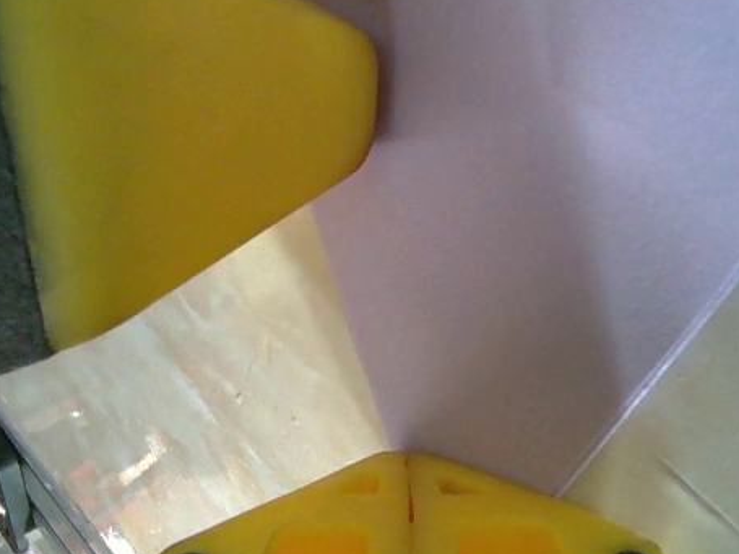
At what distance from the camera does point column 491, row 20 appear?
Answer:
6cm.
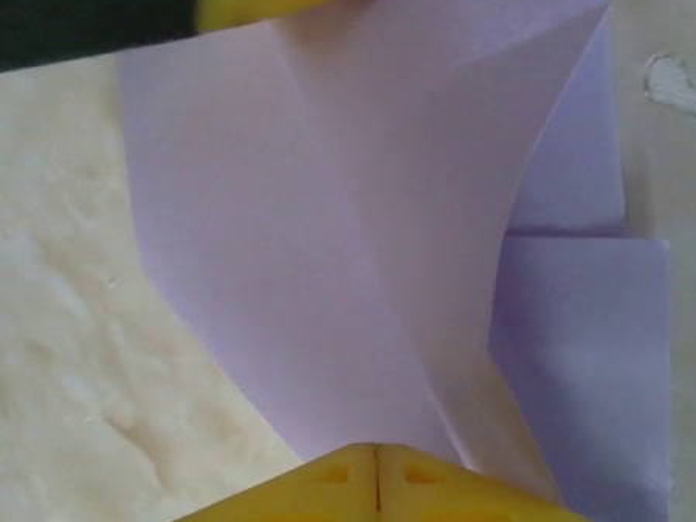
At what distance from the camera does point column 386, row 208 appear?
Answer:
10cm.
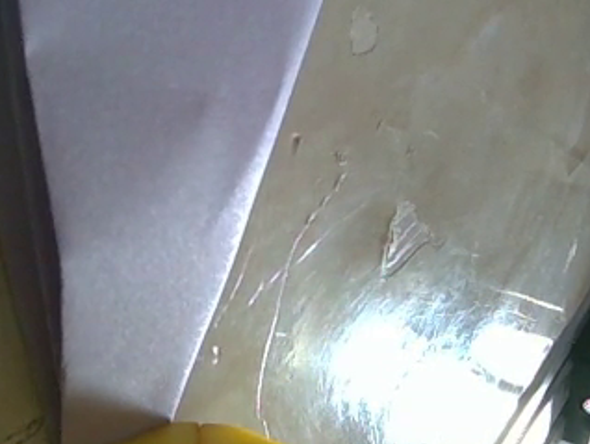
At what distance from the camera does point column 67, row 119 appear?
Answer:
6cm.
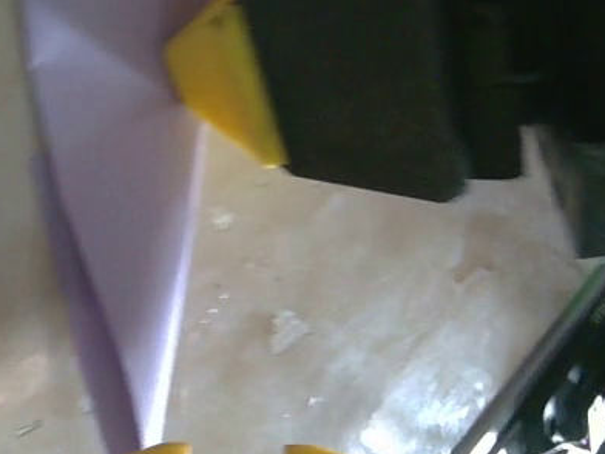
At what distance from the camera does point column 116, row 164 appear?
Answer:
13cm.
